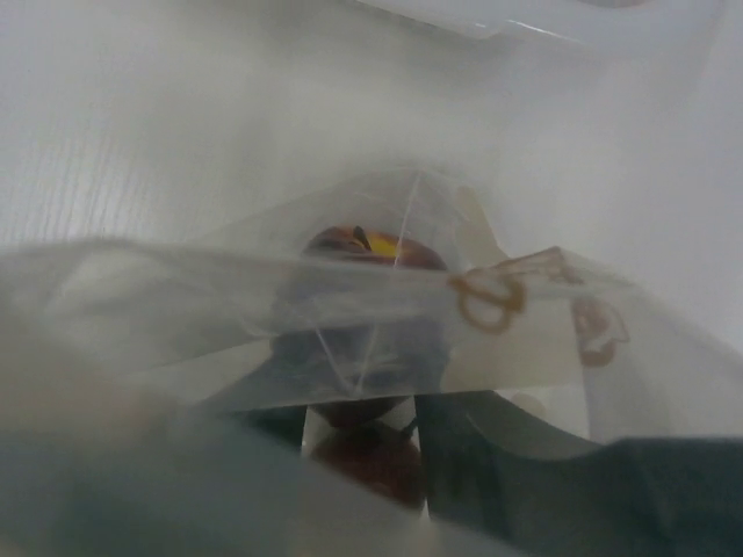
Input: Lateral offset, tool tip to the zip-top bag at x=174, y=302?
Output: Left 9.4 centimeters
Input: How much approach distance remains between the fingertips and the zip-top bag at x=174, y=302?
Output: Approximately 5.7 centimeters
